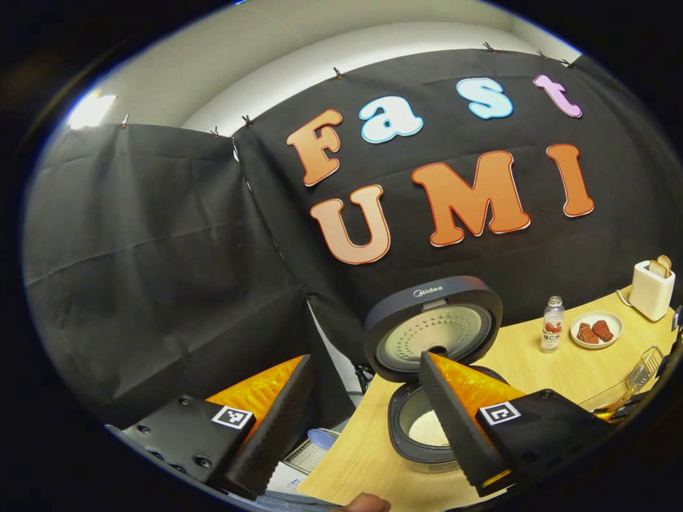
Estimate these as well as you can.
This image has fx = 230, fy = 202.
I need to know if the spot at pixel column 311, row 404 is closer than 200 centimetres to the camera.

yep

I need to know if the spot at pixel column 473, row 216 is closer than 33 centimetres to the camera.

nope

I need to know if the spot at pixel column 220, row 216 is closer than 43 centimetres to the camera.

nope

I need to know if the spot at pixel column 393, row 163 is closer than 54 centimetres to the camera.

nope

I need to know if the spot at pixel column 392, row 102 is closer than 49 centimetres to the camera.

nope

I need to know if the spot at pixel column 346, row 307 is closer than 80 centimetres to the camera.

nope

